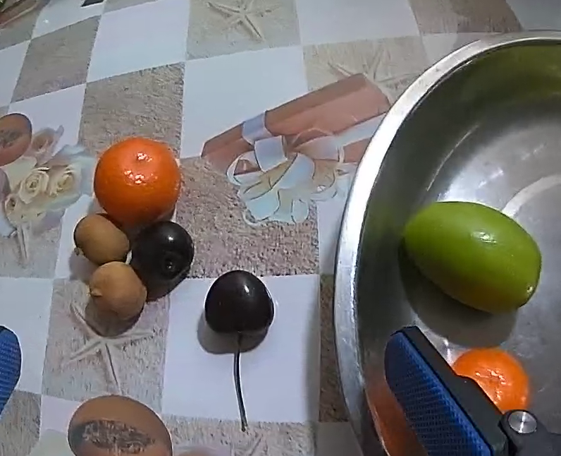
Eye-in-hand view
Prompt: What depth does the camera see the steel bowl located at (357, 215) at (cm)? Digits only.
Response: 15.5

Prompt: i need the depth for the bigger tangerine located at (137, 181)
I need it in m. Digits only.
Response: 0.176

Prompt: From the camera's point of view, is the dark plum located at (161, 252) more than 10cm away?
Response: Yes

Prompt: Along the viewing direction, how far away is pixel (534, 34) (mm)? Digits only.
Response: 166

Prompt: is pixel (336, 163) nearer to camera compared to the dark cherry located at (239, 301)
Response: No

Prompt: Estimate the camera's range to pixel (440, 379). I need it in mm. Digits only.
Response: 90

